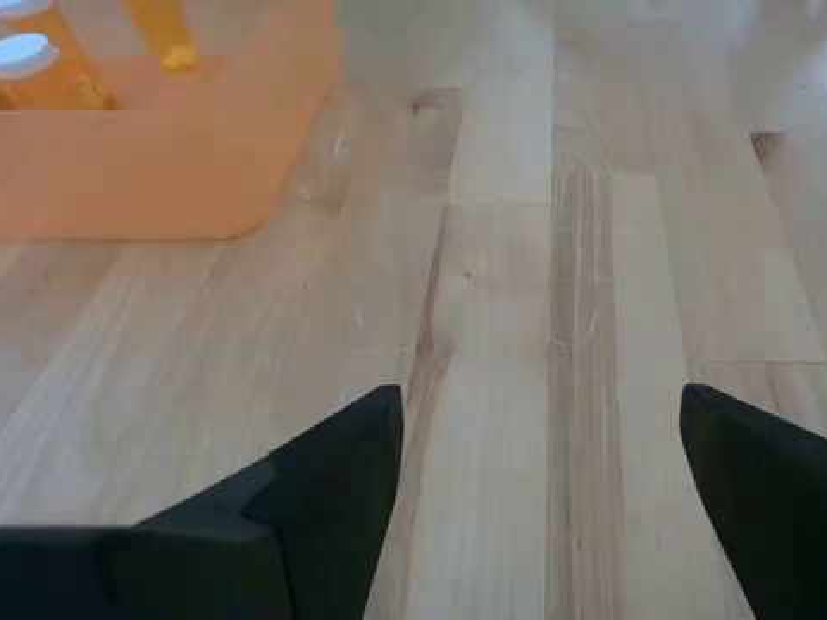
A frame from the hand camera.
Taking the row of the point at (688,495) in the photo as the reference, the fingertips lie above it.
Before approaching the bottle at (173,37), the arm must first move 8 inches to the left and 4 inches up.
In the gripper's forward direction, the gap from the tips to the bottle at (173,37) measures 10 inches.
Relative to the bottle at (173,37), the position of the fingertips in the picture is lower.
